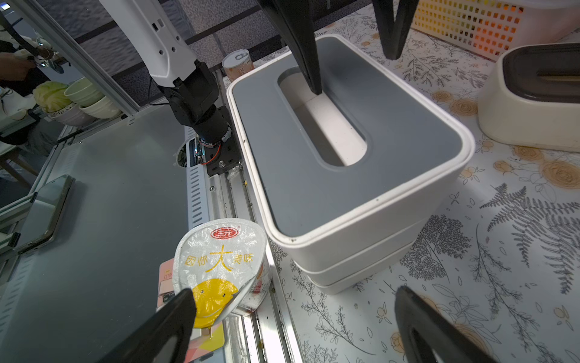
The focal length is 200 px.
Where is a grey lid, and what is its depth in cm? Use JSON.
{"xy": [313, 191], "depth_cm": 11.8}
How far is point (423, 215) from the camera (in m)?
0.14
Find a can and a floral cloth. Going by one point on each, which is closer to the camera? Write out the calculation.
Can: at (236, 63), depth ≈ 50.9 cm
Floral cloth: at (490, 263), depth ≈ 22.3 cm
Comparison: 22.3 < 50.9
Answer: floral cloth
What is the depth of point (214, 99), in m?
0.37
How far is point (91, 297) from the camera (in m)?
0.33
